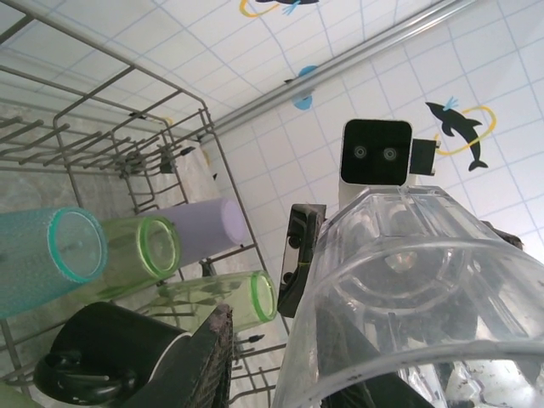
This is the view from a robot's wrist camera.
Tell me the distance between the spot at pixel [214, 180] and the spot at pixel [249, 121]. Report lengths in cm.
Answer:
approx 17.9 cm
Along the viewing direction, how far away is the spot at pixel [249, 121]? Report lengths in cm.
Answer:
About 85.4 cm from the camera.
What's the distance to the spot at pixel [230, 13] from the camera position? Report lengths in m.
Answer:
Its depth is about 0.466 m.
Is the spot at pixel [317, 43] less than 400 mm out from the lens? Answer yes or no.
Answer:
no
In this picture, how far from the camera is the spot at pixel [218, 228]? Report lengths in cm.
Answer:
Maybe 38.3 cm.
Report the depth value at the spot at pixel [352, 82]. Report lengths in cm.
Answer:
It's roughly 77.7 cm from the lens.
